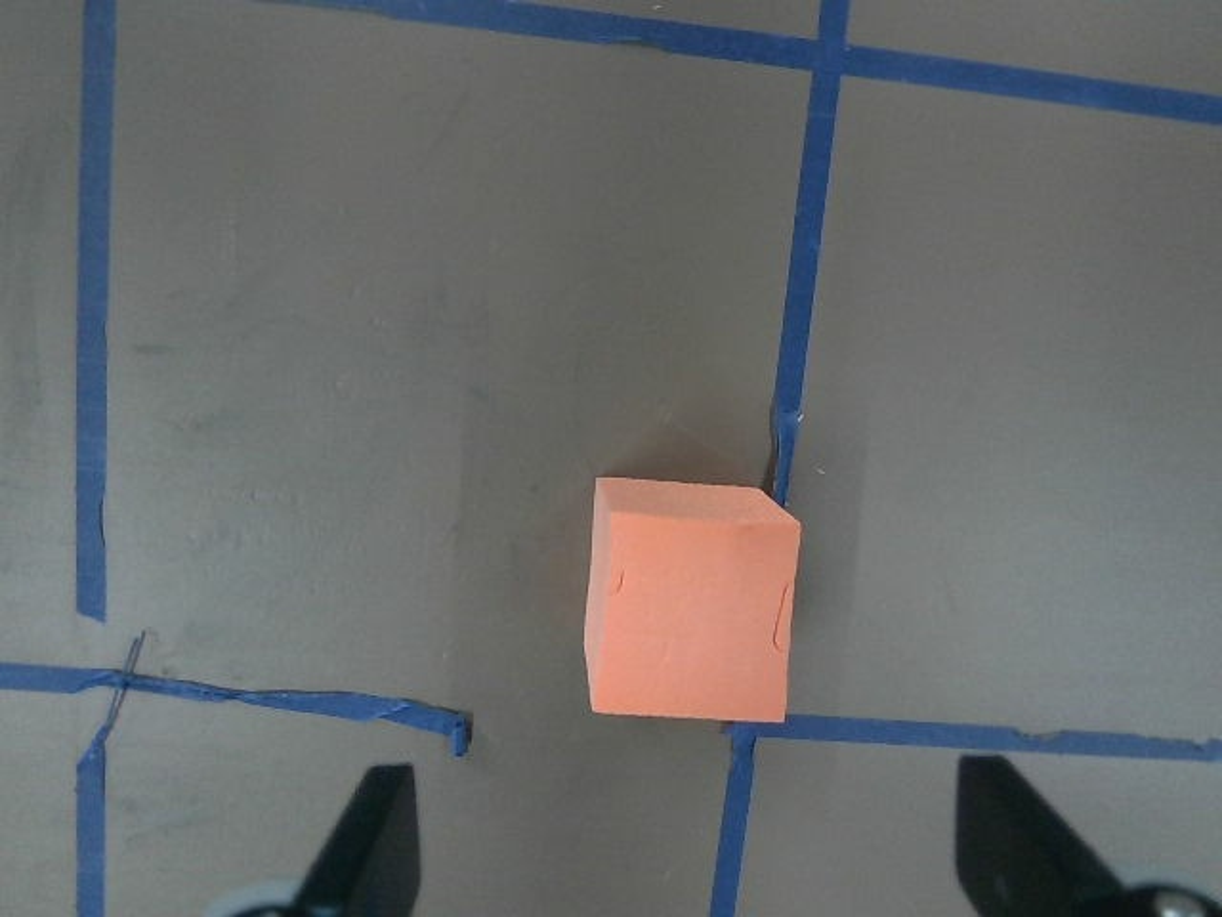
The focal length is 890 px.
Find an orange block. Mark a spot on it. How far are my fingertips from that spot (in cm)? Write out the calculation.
Where the fingertips would meet: pixel (680, 781), depth ≈ 16.0 cm
Orange block: pixel (694, 562), depth ≈ 26.3 cm
Ahead = object depth − fingertip depth = 26.3 − 16.0 = 10.3 cm
Right of the fingertips ≈ 1.2 cm
Down from the fingertips ≈ -2.8 cm
Total distance = √(ahead² + right² + down²) = √(10.3² + 1.2² + (-2.8)²) = 10.7 cm
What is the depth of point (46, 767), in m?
0.32
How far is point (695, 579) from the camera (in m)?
0.26
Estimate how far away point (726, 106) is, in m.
0.30
